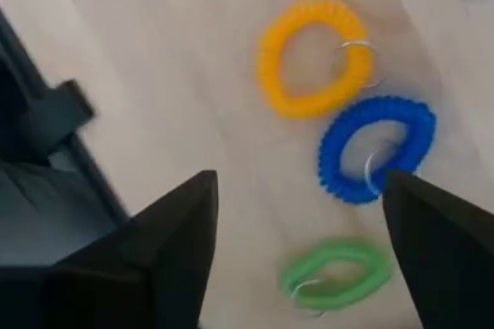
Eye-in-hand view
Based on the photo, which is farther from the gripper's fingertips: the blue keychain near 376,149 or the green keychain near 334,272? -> the green keychain
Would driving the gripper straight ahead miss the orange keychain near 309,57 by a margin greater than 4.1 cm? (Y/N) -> N
